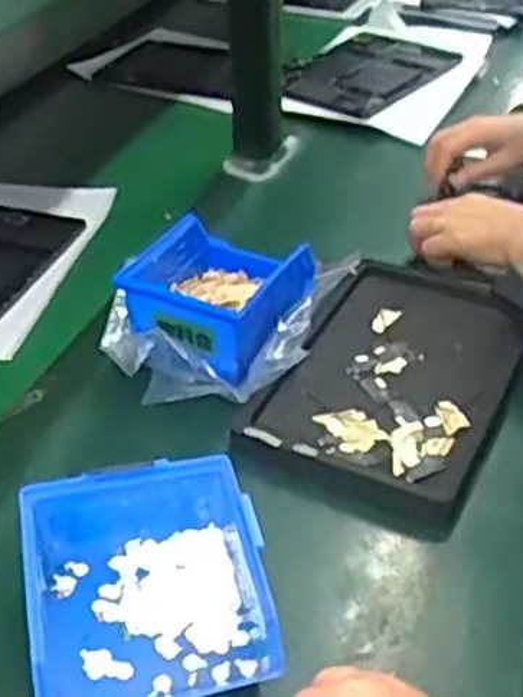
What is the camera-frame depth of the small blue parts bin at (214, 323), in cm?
71.7
